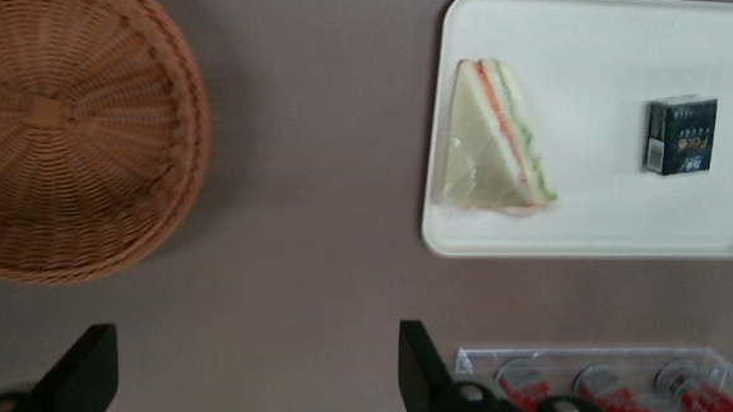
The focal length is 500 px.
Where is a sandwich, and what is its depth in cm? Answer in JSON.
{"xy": [496, 171], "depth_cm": 42.8}
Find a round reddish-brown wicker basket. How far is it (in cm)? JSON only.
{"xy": [65, 123], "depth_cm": 43.9}
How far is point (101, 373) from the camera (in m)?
0.132
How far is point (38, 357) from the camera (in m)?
0.513
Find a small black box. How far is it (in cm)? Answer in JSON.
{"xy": [683, 120], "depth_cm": 47.3}
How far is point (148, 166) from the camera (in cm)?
45.7
